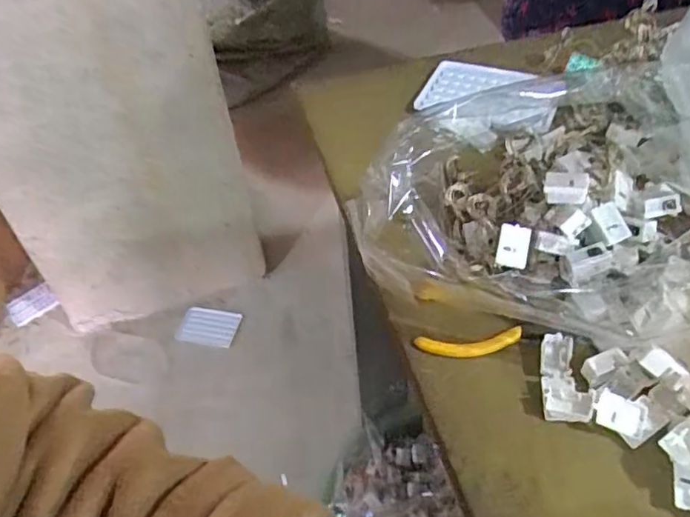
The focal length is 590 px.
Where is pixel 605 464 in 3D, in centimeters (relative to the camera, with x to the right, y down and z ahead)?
(14.7, 11.6, 33.4)

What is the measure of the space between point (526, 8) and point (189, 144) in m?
0.61

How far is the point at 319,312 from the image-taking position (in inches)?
50.15

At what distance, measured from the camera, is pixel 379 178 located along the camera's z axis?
356 mm

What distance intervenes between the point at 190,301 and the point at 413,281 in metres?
1.00

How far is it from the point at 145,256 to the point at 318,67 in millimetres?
845

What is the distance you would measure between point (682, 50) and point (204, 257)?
987mm

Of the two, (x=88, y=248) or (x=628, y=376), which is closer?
(x=628, y=376)

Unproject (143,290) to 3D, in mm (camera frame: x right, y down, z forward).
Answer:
(-440, 71, 1289)

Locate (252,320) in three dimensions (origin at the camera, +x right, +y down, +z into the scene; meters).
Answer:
(-0.205, 0.137, 1.308)

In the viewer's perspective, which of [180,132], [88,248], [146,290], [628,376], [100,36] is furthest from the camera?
[146,290]

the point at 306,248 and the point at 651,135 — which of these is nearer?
the point at 651,135

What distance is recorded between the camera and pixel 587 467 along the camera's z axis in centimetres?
33.3

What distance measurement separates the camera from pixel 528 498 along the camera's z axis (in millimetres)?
323

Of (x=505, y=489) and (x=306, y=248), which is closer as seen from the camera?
(x=505, y=489)

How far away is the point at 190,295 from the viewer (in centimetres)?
130.6

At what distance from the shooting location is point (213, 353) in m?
1.26

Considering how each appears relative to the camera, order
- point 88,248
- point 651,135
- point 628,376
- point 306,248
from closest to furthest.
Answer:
point 628,376 → point 651,135 → point 88,248 → point 306,248

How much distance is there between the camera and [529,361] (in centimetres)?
38.5

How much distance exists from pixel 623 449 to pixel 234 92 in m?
1.64

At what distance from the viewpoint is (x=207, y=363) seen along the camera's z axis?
124.4 centimetres

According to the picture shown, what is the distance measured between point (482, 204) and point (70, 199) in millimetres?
817

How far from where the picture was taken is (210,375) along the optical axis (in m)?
1.18
